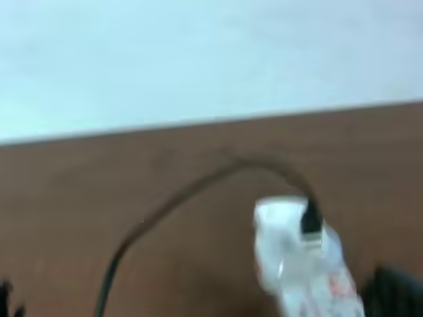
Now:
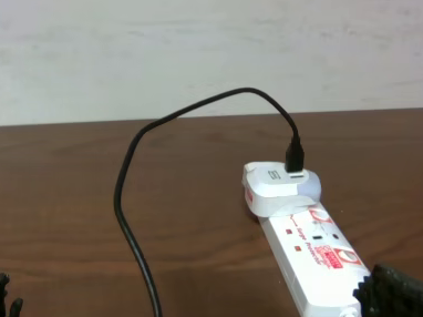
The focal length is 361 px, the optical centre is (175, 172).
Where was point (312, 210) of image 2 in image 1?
[332, 279]
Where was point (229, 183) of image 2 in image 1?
[239, 223]
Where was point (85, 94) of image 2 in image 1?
[81, 104]
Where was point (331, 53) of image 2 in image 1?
[361, 43]
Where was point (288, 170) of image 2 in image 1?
[304, 233]
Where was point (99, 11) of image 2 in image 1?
[86, 14]
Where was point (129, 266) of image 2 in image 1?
out of view
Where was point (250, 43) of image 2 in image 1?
[264, 38]
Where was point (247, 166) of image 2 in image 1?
[260, 213]
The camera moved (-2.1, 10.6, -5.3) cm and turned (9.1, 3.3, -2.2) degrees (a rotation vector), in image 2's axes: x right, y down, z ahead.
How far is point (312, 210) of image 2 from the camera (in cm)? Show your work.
Same point in image 1: (332, 279)
Lens distortion: small
Corrected for the turn = (332, 279) rotated by (-9.1, -3.3, 2.2) degrees = (311, 348)
Disparity in y = 348 - 210 = 138 px
Pixels from centre = 348 - 172 = 176 px
Depth = (focal length * move down - pixels from centre * move ahead) / disparity = (361 * 10.6 - 176 * (-5.3)) / 138 = (3826.6 - (-932.8)) / 138 = 4759.4 / 138 = 34.5 cm
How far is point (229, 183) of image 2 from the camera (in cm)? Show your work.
Same point in image 1: (239, 223)
Lens distortion: small
Corrected for the turn = (239, 223) rotated by (-9.1, -3.3, 2.2) degrees = (216, 285)
Disparity in y = 285 - 183 = 102 px
Pixels from centre = 285 - 172 = 113 px
Depth = (focal length * move down - pixels from centre * move ahead) / disparity = (361 * 10.6 - 113 * (-5.3)) / 102 = (3826.6 - (-598.9)) / 102 = 4425.5 / 102 = 43.4 cm
